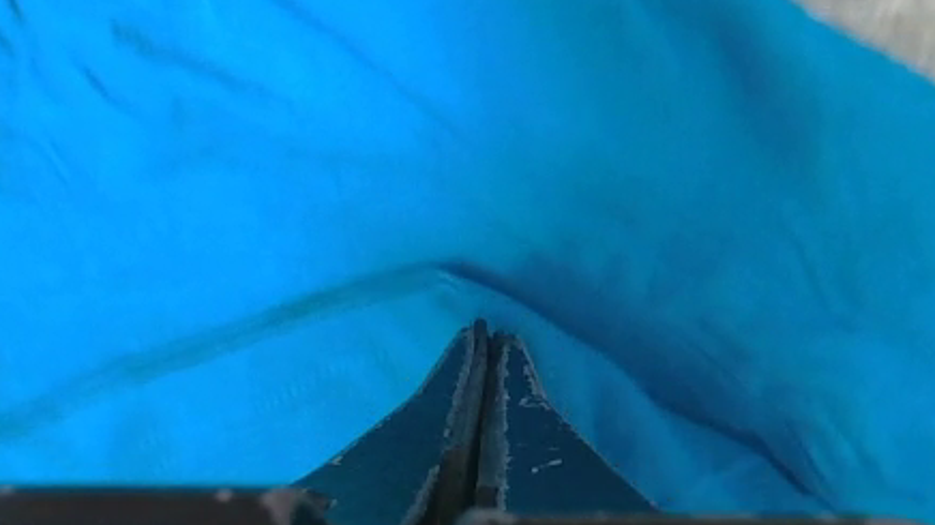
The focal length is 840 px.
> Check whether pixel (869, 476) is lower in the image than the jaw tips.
Yes
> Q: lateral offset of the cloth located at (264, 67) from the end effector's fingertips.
Left by 3.9 cm
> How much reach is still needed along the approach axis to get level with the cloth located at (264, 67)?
~3.4 cm
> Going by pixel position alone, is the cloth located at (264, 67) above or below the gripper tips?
Above
